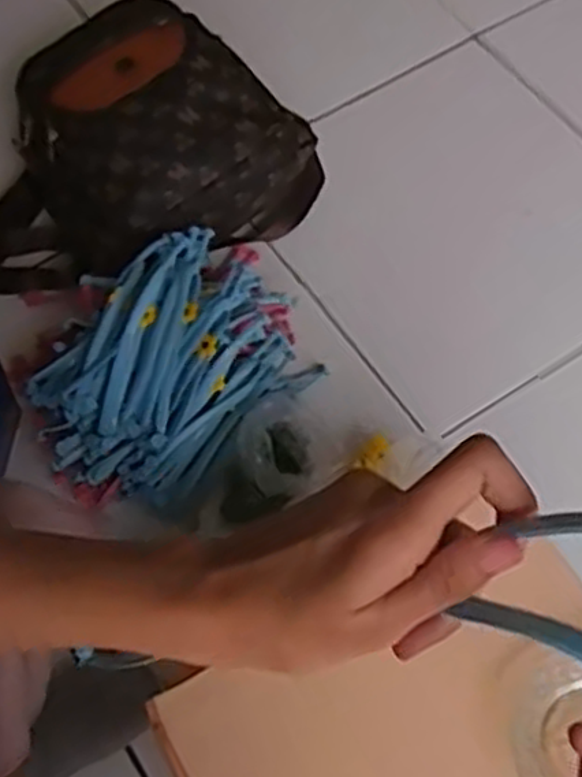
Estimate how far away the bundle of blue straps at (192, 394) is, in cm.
83.1
